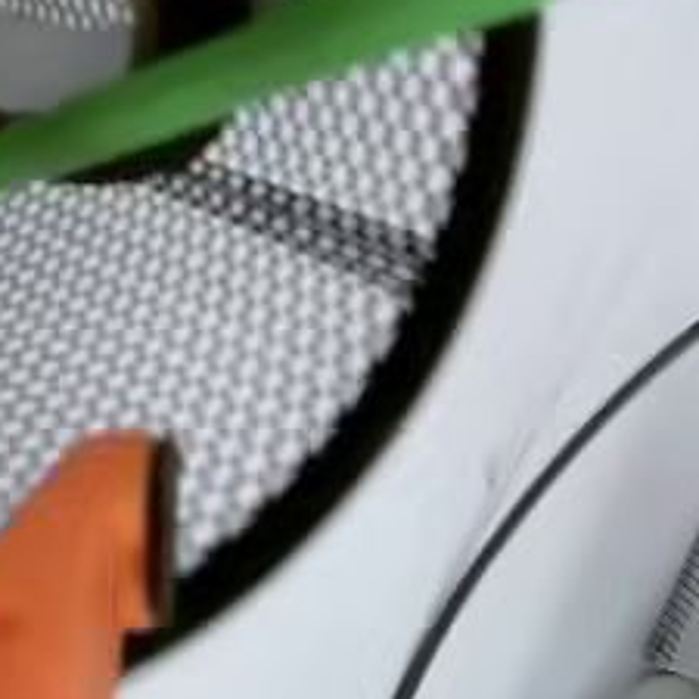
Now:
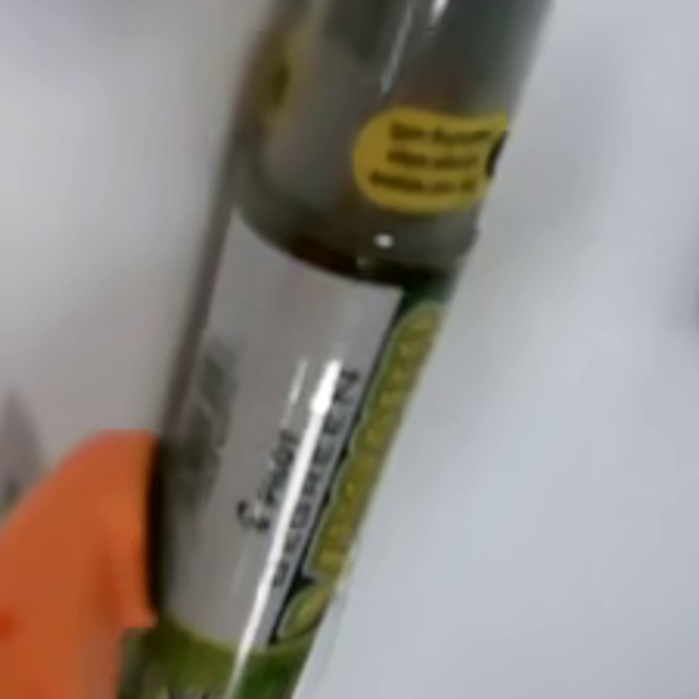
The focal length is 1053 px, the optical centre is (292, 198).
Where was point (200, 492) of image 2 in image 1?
out of view
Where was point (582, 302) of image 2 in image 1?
out of view
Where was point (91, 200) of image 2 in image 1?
out of view
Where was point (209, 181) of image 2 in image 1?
out of view
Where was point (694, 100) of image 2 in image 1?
out of view
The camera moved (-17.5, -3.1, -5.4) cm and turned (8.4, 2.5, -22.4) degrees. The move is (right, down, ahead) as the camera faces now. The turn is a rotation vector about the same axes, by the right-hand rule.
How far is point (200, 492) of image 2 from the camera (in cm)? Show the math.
In image 1: out of view, so can't triangulate
Depth ≈ 9.4 cm
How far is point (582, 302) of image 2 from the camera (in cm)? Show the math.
In image 1: out of view, so can't triangulate
Depth ≈ 15.9 cm
